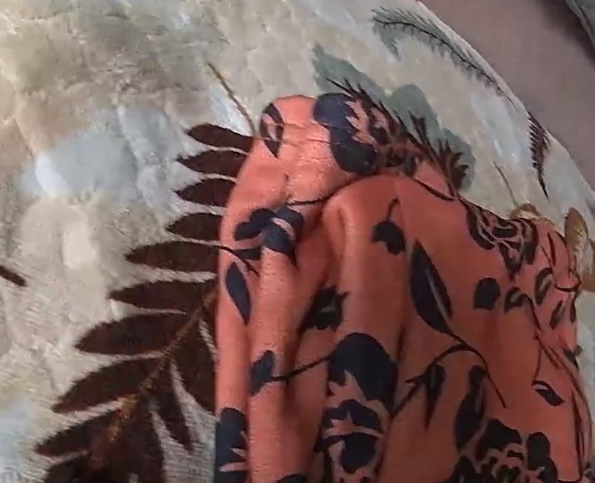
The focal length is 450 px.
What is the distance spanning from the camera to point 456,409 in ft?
0.397

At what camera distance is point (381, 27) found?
0.324 meters

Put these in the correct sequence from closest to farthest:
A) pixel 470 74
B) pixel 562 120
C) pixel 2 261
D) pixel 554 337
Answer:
pixel 2 261
pixel 554 337
pixel 470 74
pixel 562 120

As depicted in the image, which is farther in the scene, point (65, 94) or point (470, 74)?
point (470, 74)

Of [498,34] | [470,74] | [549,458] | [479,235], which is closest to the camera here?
[549,458]

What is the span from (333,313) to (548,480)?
0.365 feet

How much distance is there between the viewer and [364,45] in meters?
0.291

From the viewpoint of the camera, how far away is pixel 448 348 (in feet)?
0.427

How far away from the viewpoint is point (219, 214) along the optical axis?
0.161m

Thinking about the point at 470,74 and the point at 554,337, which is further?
the point at 470,74

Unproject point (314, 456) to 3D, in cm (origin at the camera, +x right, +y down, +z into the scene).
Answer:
(0.5, 5.5, 10.7)

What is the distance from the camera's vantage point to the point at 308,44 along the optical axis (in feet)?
0.817

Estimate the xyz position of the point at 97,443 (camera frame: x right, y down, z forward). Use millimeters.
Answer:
(-53, 51, 101)

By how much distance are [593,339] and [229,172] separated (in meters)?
0.433

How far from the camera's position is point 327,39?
26.5 cm

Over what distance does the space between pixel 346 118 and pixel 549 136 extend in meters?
0.543

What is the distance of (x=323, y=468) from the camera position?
10.4 centimetres

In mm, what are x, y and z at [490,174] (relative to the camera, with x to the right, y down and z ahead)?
(154, -60, 338)

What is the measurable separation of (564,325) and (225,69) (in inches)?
8.41

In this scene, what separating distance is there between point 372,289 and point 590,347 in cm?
40.4

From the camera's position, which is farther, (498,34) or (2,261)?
(498,34)

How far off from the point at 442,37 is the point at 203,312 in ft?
1.285

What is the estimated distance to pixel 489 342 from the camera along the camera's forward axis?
14.7 cm
